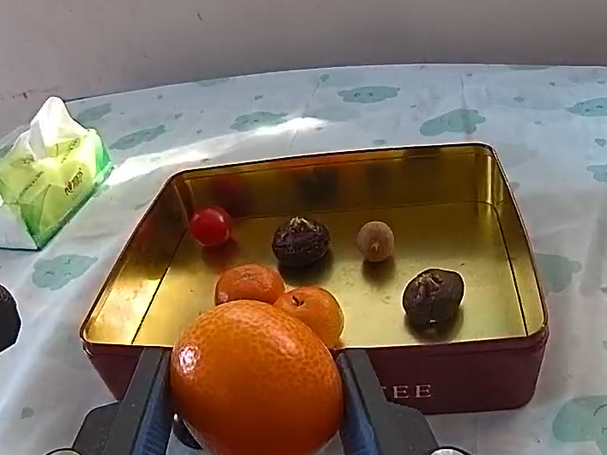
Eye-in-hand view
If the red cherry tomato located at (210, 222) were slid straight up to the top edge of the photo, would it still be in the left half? yes
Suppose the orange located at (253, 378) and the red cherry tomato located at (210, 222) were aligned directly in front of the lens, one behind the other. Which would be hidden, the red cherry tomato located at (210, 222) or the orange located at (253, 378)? the red cherry tomato
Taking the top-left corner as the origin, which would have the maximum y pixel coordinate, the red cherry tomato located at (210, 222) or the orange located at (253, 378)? the orange
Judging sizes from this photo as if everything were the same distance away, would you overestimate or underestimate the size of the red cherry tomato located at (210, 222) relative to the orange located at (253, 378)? underestimate
